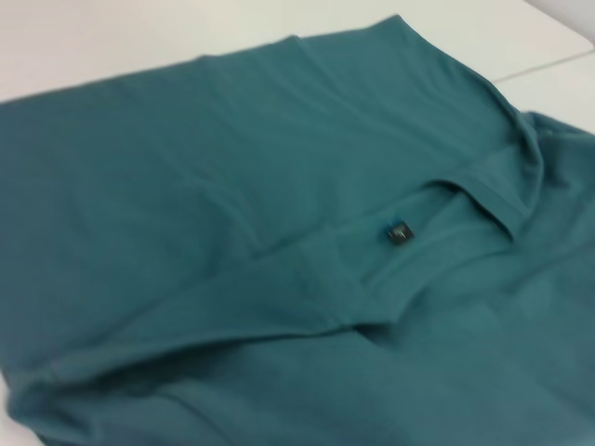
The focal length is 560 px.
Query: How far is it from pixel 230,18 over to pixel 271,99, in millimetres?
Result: roughly 148 millimetres
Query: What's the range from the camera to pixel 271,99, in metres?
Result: roughly 0.497 metres
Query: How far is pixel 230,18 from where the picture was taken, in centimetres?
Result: roughly 59.1 centimetres
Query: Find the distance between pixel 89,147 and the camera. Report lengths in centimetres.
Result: roughly 40.4 centimetres
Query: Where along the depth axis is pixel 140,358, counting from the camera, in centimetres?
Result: roughly 28.6 centimetres
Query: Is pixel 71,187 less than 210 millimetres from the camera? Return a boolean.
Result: false
